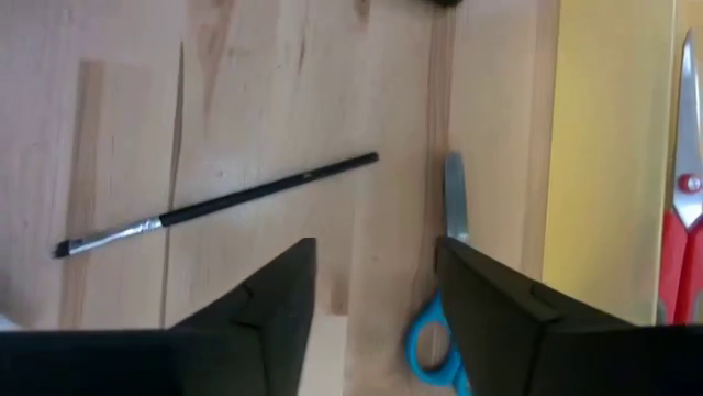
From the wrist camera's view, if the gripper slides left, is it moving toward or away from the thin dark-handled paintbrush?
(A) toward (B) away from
A
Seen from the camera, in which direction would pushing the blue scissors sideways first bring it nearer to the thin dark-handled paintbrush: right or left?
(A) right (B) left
B
